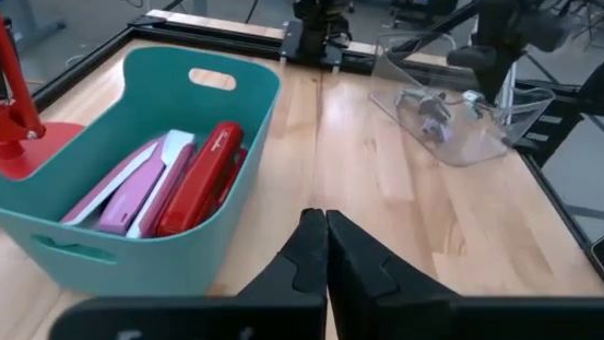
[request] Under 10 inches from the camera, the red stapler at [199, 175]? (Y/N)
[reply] N
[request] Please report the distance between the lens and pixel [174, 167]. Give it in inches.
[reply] about 14.9 inches
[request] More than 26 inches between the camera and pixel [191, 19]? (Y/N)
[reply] Y
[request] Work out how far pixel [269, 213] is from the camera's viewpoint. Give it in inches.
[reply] about 15.7 inches
